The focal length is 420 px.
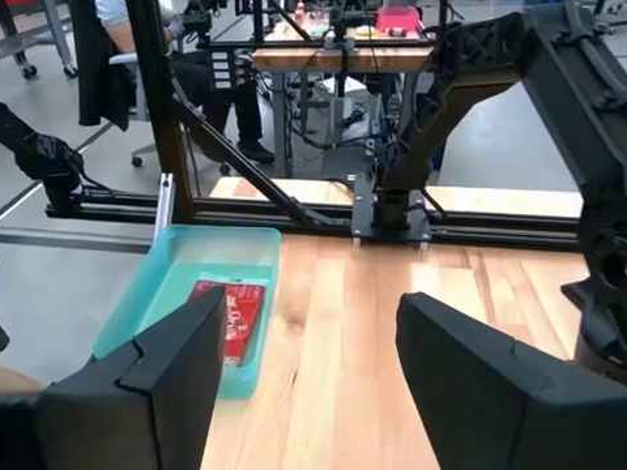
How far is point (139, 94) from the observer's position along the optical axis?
90.05 inches

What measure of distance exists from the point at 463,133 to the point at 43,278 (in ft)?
9.258

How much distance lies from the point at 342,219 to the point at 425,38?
152.5 cm

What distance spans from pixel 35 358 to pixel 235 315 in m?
1.373

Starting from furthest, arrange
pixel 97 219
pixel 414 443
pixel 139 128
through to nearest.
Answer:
pixel 139 128
pixel 97 219
pixel 414 443

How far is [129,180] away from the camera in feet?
8.603

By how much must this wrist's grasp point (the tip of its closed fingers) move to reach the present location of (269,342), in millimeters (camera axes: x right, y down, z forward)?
(-57, 121, 434)

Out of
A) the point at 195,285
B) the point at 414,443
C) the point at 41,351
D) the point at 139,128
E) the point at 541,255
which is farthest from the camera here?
the point at 139,128

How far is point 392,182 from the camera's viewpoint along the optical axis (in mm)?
643

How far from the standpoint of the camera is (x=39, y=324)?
1.636 meters

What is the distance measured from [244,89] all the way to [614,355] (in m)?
1.995

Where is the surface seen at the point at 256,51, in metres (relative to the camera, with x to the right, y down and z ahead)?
(-0.253, -0.809, 1.844)

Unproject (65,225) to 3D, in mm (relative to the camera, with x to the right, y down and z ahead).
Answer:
(-1367, -54, 2217)

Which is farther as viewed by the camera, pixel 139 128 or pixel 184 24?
pixel 139 128

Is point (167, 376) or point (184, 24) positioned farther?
point (184, 24)

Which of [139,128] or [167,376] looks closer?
[167,376]

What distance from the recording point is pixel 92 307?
1717 millimetres

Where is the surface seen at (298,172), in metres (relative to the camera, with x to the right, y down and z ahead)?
(-0.089, -0.347, 2.374)

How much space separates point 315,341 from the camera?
54.8 cm

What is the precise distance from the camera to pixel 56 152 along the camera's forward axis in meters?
0.695

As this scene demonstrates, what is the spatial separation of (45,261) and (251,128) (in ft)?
4.416

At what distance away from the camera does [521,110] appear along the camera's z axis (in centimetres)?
350.6

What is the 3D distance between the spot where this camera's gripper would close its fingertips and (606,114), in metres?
0.264

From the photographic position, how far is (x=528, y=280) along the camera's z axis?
650 mm

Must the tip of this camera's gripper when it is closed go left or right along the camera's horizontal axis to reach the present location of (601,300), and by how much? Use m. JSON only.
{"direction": "right", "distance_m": 0.168}

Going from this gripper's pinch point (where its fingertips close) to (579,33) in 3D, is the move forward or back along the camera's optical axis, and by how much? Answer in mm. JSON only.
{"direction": "forward", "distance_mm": 200}

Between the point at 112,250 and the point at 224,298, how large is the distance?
218.3 centimetres
